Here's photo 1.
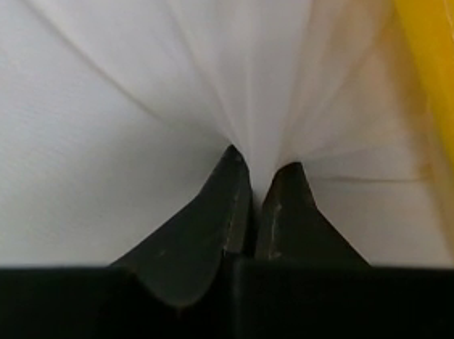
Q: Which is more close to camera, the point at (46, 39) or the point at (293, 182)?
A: The point at (293, 182).
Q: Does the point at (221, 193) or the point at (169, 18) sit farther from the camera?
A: The point at (169, 18).
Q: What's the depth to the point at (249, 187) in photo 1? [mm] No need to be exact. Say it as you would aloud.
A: One hundred twenty-six millimetres.
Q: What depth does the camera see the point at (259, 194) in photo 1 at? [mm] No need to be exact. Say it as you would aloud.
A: One hundred thirty millimetres.
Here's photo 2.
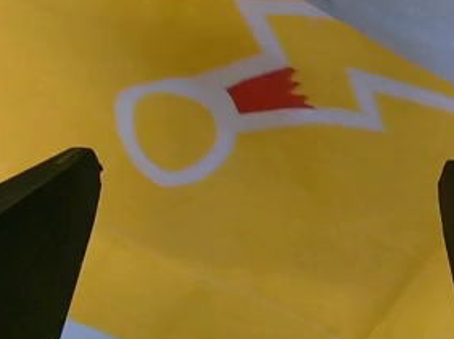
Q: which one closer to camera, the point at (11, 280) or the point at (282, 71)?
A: The point at (11, 280).
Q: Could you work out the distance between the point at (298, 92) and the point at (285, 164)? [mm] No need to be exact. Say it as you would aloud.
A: Twenty-eight millimetres.
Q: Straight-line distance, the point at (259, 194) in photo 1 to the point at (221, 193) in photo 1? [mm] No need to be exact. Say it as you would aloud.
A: Fifteen millimetres.
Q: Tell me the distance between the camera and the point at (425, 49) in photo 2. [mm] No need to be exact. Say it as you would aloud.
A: Two hundred seven millimetres.
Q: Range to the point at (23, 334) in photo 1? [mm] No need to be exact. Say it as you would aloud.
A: Thirty-five millimetres.
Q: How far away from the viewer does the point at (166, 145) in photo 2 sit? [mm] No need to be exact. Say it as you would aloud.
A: Two hundred twenty-two millimetres.
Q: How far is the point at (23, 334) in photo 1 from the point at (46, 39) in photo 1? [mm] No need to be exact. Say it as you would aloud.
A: One hundred thirty-five millimetres.
